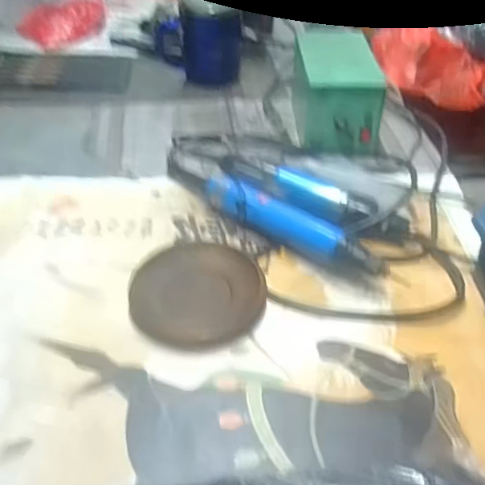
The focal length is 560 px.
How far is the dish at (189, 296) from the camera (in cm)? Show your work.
Edges: (128, 296), (267, 296)
Actual size: about 12.3 cm
Size in pixels = 267 - 128 = 139 px
Distance = focal length * actual size / size in pixels = 560 * 12.3 / 139 = 49.6 cm
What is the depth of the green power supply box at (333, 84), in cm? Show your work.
Edges: (338, 29), (338, 152)
Actual size: about 15.6 cm
Size in pixels = 152 - 29 = 123 px
Distance = focal length * actual size / size in pixels = 560 * 15.6 / 123 = 71.0 cm
